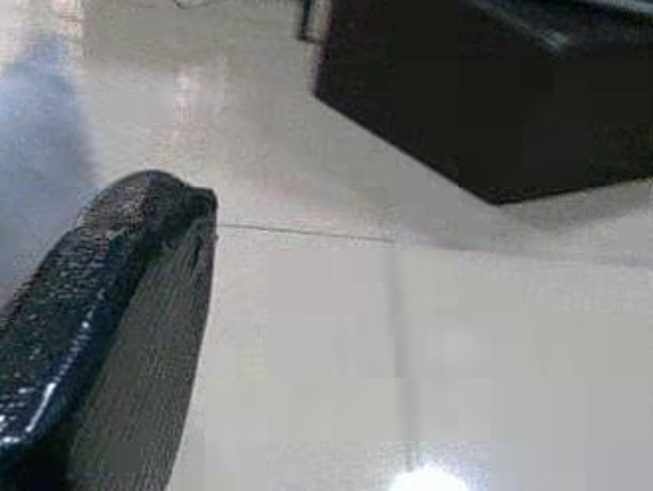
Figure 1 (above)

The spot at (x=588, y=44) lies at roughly 39.6 inches from the camera.
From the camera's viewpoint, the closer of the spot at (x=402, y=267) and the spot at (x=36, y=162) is the spot at (x=36, y=162).
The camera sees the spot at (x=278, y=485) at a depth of 34.4 inches.
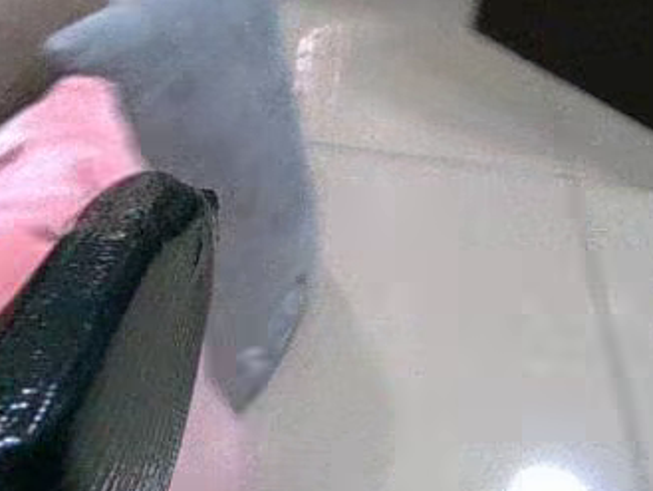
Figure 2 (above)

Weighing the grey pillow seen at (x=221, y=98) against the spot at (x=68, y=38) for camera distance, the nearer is the spot at (x=68, y=38).
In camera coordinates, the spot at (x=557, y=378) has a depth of 30.6 inches.
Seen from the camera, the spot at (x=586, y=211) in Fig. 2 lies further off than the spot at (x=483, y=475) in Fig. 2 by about 8.6 inches.
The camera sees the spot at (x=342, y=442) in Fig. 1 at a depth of 36.0 inches.
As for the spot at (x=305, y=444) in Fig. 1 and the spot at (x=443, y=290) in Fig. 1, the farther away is the spot at (x=443, y=290) in Fig. 1.
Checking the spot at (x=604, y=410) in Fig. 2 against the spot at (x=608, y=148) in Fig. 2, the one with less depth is the spot at (x=604, y=410) in Fig. 2.
